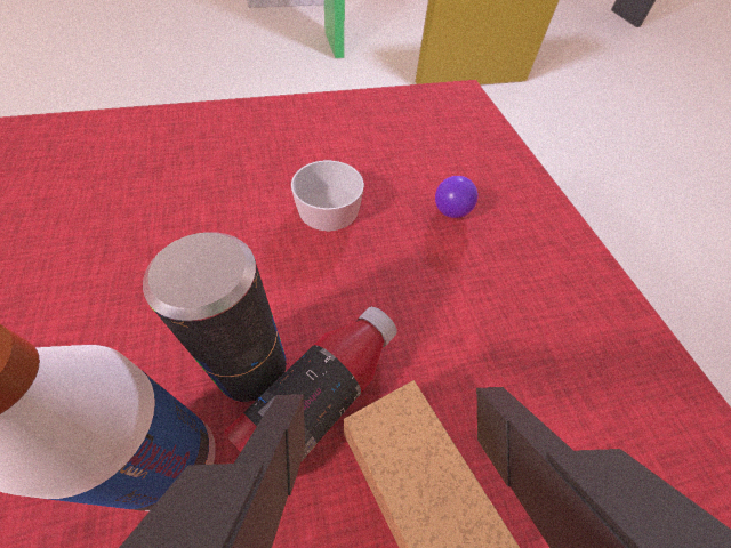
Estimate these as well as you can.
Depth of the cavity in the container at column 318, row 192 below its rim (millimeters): 31
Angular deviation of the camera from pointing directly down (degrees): 35
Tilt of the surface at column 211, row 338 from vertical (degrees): 0
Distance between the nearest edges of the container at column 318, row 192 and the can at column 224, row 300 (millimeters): 122
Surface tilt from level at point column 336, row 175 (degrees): 83
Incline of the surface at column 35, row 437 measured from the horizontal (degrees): 64
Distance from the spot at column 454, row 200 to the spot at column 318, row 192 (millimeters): 144
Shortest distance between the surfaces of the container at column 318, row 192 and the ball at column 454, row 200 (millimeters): 75
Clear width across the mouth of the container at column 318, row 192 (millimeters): 68
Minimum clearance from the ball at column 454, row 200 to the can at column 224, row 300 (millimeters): 206
